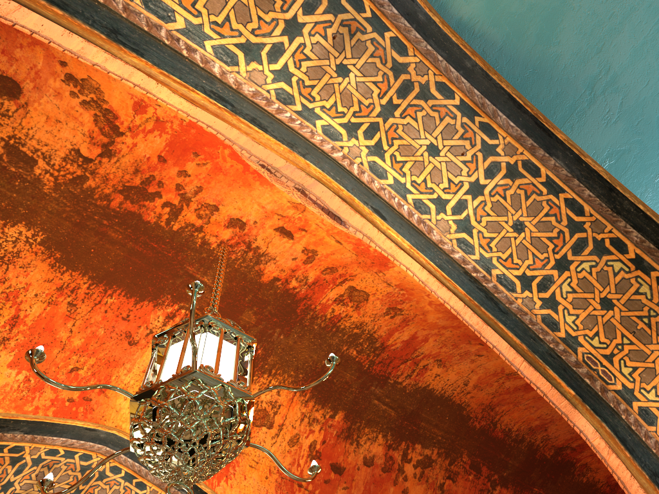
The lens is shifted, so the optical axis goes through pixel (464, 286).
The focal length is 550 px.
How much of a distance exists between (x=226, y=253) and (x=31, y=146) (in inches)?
51.6

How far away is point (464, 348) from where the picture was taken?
4.97 meters

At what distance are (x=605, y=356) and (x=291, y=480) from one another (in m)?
2.61

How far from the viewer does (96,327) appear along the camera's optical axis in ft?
12.1

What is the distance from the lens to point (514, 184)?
3261mm

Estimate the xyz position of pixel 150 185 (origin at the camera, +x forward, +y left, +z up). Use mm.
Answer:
(3716, 2119, 683)

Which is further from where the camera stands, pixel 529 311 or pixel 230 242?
pixel 230 242

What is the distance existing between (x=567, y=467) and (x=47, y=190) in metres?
5.57

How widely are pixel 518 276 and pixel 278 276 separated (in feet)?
6.63

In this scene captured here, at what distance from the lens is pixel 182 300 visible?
403 cm

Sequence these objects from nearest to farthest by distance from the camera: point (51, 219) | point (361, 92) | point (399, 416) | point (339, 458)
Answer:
1. point (361, 92)
2. point (51, 219)
3. point (339, 458)
4. point (399, 416)

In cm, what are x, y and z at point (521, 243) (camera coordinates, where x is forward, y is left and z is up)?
(330, -36, 26)

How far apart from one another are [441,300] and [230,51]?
1.75 m

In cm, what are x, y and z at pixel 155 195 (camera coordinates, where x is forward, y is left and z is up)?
(376, 211, 62)

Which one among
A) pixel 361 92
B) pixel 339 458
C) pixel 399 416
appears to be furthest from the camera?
pixel 399 416

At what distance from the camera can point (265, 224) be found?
3.97 meters

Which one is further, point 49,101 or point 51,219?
point 51,219

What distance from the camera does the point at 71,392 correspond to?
3430mm

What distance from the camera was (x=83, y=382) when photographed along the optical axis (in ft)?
11.5

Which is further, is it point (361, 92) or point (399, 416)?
point (399, 416)

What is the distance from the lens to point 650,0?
341 cm

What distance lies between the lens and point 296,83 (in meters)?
2.84

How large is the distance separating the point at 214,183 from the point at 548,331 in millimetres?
2454
